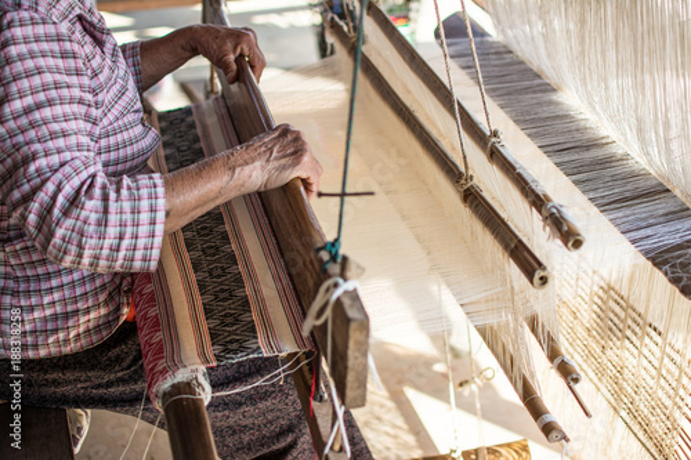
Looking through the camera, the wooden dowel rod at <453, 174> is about 2.1 m away.
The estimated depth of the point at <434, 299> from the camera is 2.0 m.
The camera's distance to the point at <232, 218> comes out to 2.2 m.
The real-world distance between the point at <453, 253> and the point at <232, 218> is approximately 0.5 m.
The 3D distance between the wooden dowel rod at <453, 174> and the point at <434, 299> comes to 0.3 m.
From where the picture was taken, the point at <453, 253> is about 2.1 m away.
